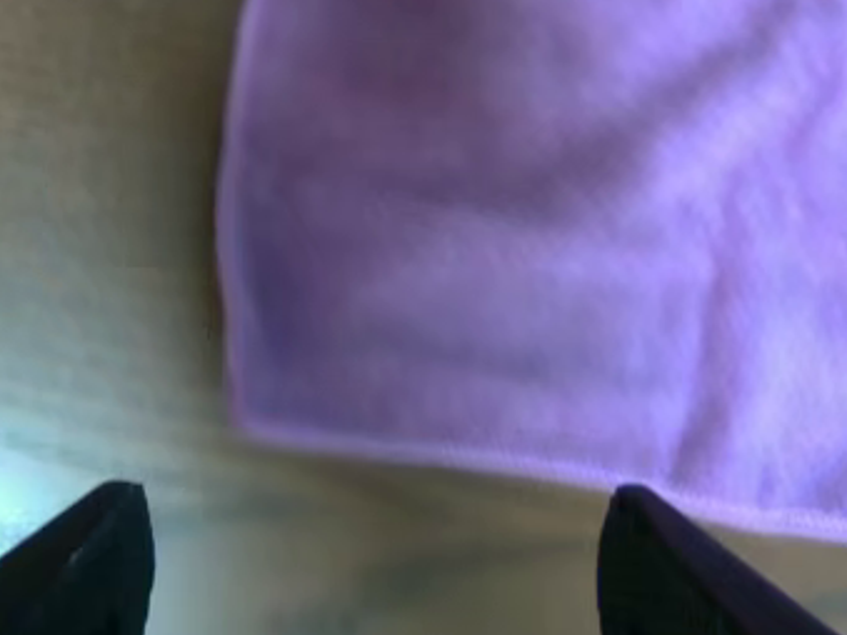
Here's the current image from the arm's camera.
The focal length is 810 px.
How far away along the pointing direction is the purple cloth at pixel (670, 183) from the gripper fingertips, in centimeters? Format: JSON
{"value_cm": 14.5}

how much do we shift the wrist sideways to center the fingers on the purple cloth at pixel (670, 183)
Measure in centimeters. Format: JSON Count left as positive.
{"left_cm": -8.7}

